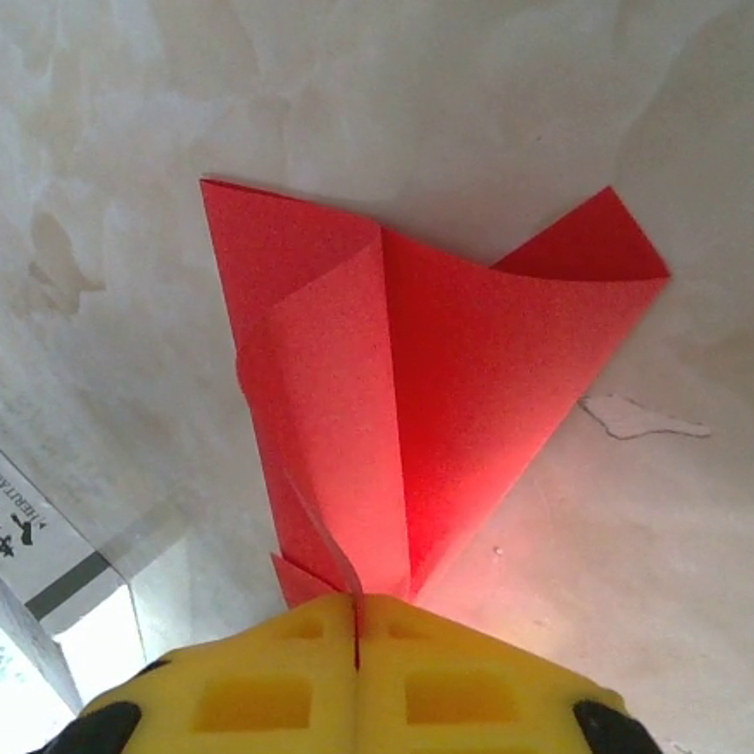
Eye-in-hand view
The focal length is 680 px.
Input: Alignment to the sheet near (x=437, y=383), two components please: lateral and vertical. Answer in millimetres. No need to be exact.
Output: Just 13 millimetres right and 27 millimetres up.
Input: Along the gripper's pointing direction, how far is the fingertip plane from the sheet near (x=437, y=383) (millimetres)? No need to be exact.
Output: It's 21 millimetres.
